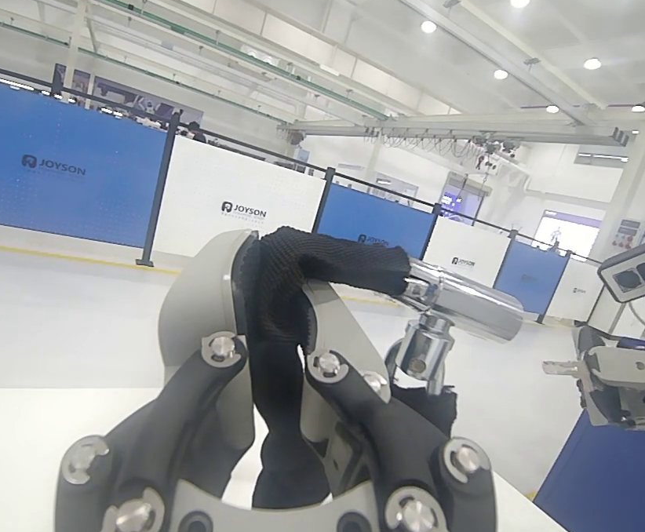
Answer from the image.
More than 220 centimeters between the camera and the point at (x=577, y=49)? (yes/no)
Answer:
Yes.
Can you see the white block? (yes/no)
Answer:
No.
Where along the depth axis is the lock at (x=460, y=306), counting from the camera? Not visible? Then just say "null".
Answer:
13.8 centimeters.
